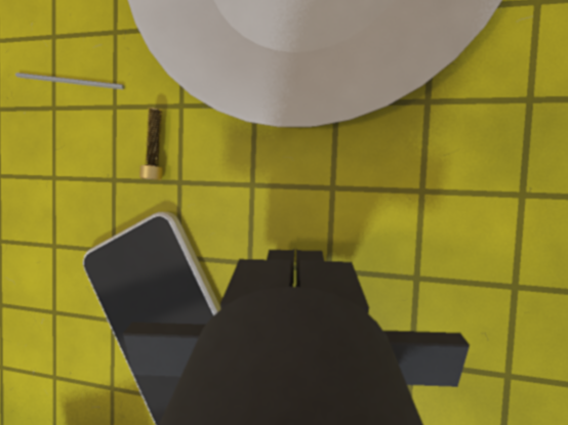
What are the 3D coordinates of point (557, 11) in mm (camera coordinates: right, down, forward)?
(134, -99, 117)

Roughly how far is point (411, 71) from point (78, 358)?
276 millimetres

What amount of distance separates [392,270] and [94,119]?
211 mm

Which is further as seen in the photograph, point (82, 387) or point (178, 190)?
point (82, 387)

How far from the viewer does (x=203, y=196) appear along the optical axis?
0.161 meters

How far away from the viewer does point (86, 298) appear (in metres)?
0.183

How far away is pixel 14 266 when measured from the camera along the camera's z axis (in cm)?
19.3

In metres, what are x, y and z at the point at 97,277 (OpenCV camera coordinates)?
(-0.120, 0.041, 0.170)

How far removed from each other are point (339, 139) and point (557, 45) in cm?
11.3

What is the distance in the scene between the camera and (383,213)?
141 mm

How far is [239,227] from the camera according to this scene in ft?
0.517

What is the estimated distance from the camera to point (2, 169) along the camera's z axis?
0.189 metres

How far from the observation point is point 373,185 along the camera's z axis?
14.1 cm

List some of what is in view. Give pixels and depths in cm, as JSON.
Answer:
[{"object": "phone", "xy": [150, 289], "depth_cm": 16.3}, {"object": "bolt", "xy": [152, 146], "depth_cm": 15.5}]

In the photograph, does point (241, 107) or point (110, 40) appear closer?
point (241, 107)

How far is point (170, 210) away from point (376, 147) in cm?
13.1

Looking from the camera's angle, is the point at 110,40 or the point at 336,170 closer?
the point at 336,170

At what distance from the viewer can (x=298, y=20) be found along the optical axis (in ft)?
0.451
